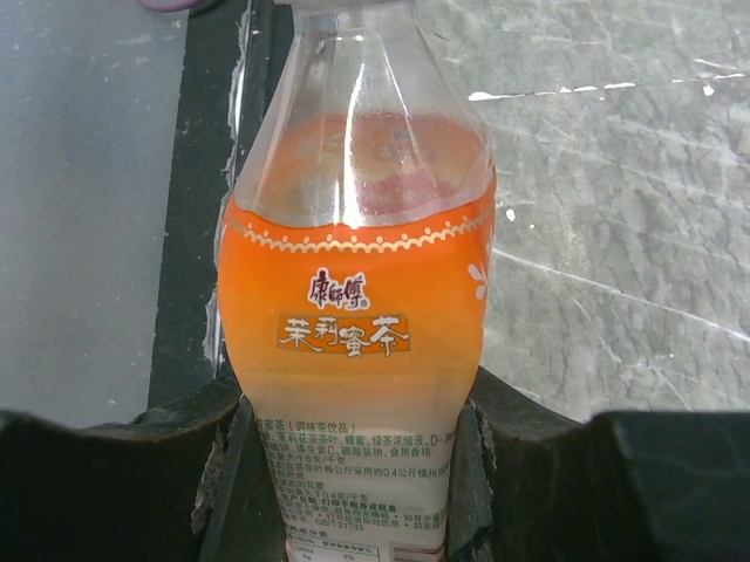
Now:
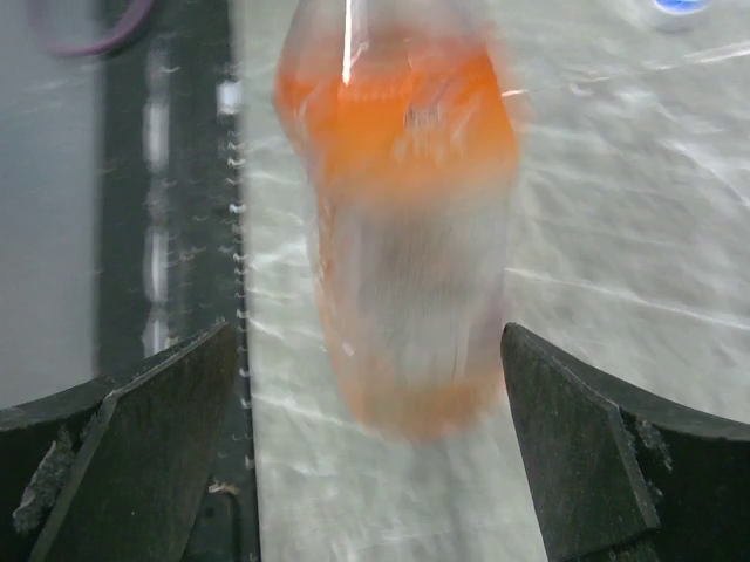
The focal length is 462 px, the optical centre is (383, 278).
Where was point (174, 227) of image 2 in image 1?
hidden
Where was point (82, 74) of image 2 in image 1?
[168, 30]
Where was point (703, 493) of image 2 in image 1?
on the gripper
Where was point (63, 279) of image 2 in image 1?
[133, 237]
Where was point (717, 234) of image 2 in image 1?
out of view
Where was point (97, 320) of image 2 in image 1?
[162, 282]
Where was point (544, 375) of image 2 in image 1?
on the gripper
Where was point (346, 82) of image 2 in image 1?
moved
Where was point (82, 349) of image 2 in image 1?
[145, 309]
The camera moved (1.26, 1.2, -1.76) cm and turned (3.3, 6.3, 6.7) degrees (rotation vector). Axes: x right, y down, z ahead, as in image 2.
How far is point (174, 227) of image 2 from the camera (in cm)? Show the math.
Same point in image 1: hidden, so can't triangulate
Depth ≈ 34.5 cm
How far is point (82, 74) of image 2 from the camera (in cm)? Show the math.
Same point in image 1: (168, 30)
Lens distortion: small
Corrected for the turn = (168, 30) rotated by (-3.3, -6.3, -6.7) degrees = (82, 79)
Shift in y = 79 − 74 = 5 px, too small to triangulate
Depth ≈ 38.7 cm
